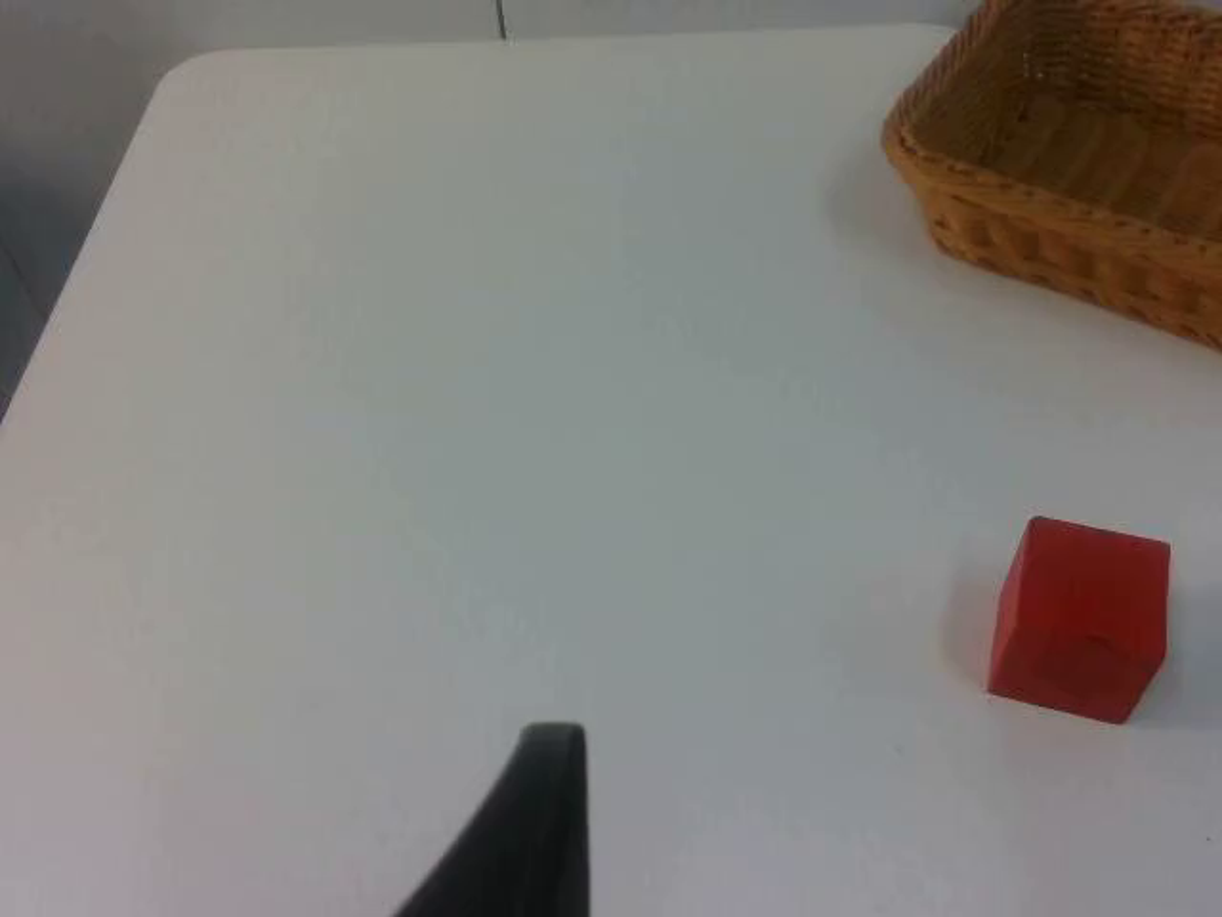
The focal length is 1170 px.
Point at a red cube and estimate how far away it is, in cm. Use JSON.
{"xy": [1079, 640], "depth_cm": 39.7}
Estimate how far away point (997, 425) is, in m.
0.523
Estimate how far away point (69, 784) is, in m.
0.433
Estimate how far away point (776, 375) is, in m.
0.550
